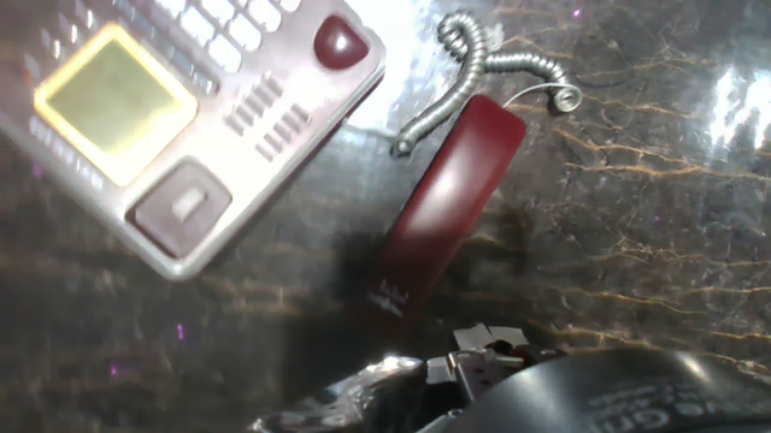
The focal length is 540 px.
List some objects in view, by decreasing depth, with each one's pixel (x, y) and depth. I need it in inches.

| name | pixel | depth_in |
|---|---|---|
| gray coiled phone cord | [461, 35] | 15.5 |
| red telephone handset | [463, 176] | 15.2 |

